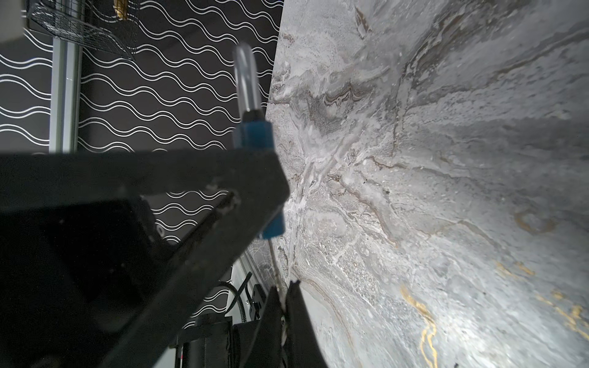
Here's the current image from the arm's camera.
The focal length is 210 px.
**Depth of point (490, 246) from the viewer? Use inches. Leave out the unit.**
5.0

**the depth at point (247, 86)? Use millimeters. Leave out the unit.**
64

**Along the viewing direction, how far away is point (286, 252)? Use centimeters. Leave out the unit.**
34.9

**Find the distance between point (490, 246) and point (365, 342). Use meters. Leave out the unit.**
0.137

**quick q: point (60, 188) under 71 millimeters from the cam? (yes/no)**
Yes

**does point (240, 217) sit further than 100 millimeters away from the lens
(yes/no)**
No

